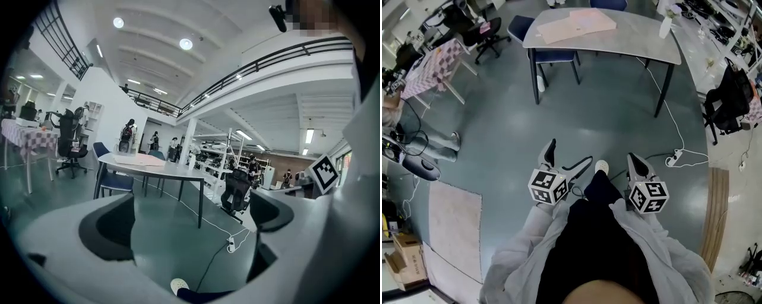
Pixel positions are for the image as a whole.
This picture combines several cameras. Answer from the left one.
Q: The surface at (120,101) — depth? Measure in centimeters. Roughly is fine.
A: approximately 301 cm
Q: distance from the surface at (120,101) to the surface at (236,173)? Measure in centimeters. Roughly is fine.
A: approximately 493 cm
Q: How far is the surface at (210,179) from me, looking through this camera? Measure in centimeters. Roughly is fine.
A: approximately 208 cm
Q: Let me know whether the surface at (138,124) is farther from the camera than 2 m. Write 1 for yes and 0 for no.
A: 1
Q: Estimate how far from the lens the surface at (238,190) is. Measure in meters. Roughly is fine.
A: approximately 1.42 m
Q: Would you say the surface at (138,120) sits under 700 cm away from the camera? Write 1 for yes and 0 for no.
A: 1
